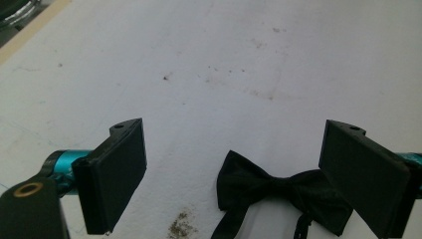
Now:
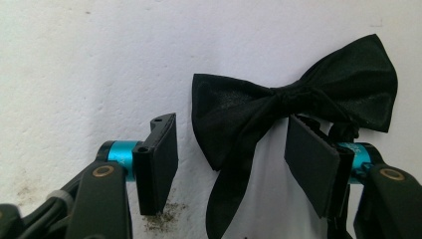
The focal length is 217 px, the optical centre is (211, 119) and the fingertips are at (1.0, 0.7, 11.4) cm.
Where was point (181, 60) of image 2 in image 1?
[223, 142]
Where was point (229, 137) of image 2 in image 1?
[235, 193]
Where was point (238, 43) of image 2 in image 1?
[259, 142]
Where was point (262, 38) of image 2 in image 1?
[274, 143]
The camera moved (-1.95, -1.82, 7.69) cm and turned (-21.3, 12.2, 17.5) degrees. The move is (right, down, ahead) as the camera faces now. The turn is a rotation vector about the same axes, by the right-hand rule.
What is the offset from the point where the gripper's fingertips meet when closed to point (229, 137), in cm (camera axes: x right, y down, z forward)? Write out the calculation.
Match in image 1: (235, 193)
Lens distortion: small
Without the rotation = (235, 193) rotated by (21.3, -12.2, -17.5) degrees = (197, 107)
Parallax in x = 197 - 229 = -32 px
Pixels from centre = 197 - 211 = -14 px
Depth = (focal length * move right - pixels from centre * move ahead) / parallax = (217 * (-1.95) - (-14) * 7.69) / (-32) = (-423.15 - (-107.66)) / (-32) = -315.49 / (-32) = 9.9 cm
Right of the camera = (x - centre x) * depth / focal length = (229 - 211) * 9.9 / 217 = 0.8 cm
Down from the camera = (y - centre y) * depth / focal length = (137 - 119) * 9.9 / 217 = 0.8 cm
From the fingertips = (right, down, depth) - fingertips = (0.8, 0.8, 9.9) - (1.0, 0.7, 11.4) = (-0.2, 0.1, -1.5) cm
Would closing now pinch that exact spot? yes
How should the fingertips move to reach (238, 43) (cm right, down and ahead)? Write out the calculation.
Match in image 1: (259, 142)
Lens distortion: small
Without the rotation = (259, 142) rotated by (21.3, -12.2, -17.5) degrees = (205, 52)
Parallax in x = 205 - 238 = -33 px
Pixels from centre = 205 - 211 = -6 px
Depth = (focal length * move right - pixels from centre * move ahead) / parallax = (217 * (-1.95) - (-6) * 7.69) / (-33) = (-423.15 - (-46.14)) / (-33) = -377.01 / (-33) = 11.4 cm
Right of the camera = (x - centre x) * depth / focal length = (238 - 211) * 11.4 / 217 = 1.4 cm
Down from the camera = (y - centre y) * depth / focal length = (43 - 119) * 11.4 / 217 = -4.0 cm
From the fingertips = (right, down, depth) - fingertips = (1.4, -4.0, 11.4) - (1.0, 0.7, 11.4) = (0.4, -4.7, 0.0) cm
Would closing now pinch that exact spot? no
